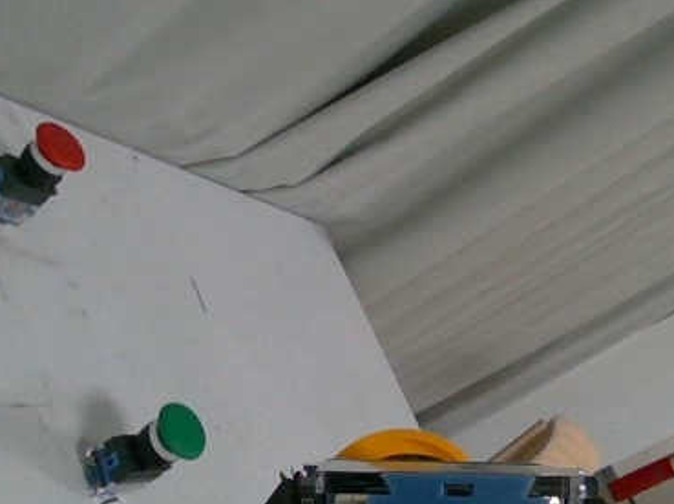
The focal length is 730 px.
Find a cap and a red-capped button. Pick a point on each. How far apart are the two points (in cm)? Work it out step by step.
Cap: pixel (179, 428), depth ≈ 44.4 cm
Red-capped button: pixel (57, 145), depth ≈ 47.9 cm
Gap in the image plane ≈ 20.3 cm
Depth gap = 47.9 - 44.4 = 3.5 cm
Straight-line distance = √(gap in the image plane² + depth gap²) = √(20.3² + 3.5²) = 20.6 cm
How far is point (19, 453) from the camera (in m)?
0.422
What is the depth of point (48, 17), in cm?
50.4
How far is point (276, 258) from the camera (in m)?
0.887
